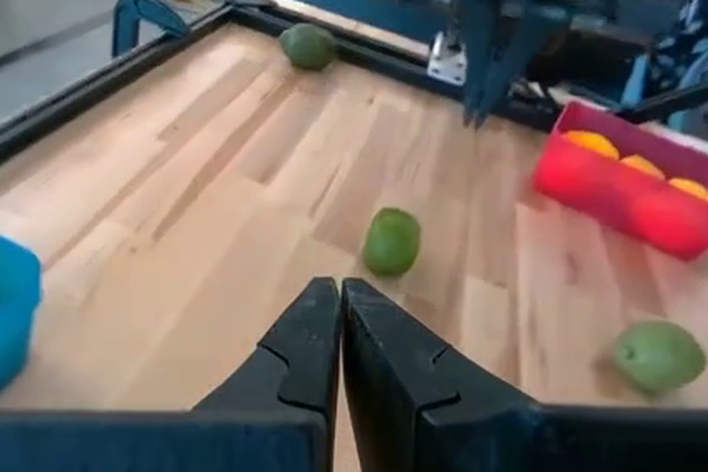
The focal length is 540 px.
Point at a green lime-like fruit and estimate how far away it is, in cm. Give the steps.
Location: (659, 354)
Edges: (632, 382), (684, 330)
Size in pixels = sqrt((684 - 632)^2 + (382 - 330)^2) = 74 px
True size: about 5.1 cm
Depth = focal length * true size / size in pixels = 540 * 5.1 / 74 = 37.2 cm
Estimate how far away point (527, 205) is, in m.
0.537
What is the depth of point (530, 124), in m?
0.693
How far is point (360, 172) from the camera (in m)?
0.514
